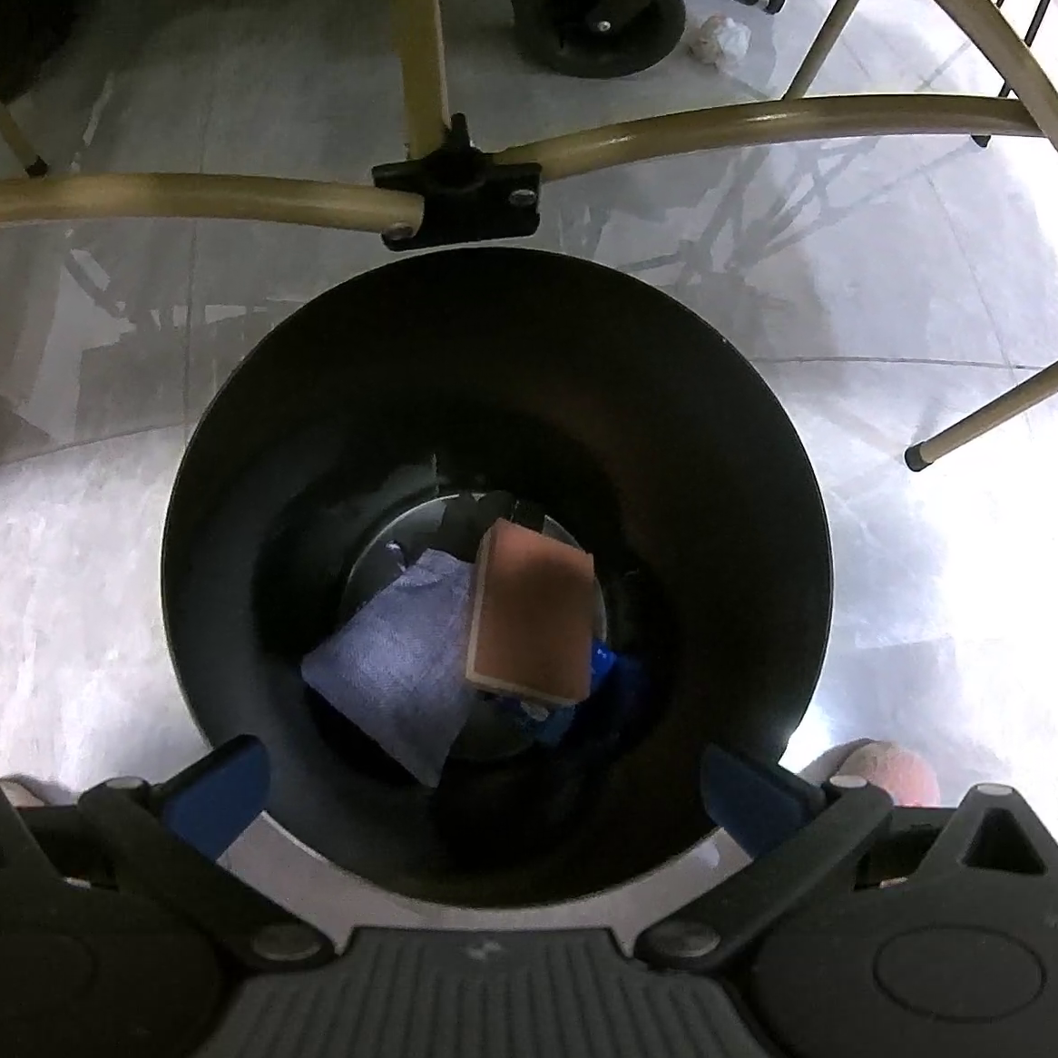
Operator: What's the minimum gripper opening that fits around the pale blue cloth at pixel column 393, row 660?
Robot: around 8.5 centimetres
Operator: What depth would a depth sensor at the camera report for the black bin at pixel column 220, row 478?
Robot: around 22.2 centimetres
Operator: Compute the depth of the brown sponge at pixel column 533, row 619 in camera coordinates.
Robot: around 40.5 centimetres
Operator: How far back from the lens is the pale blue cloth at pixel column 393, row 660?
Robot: around 36.3 centimetres
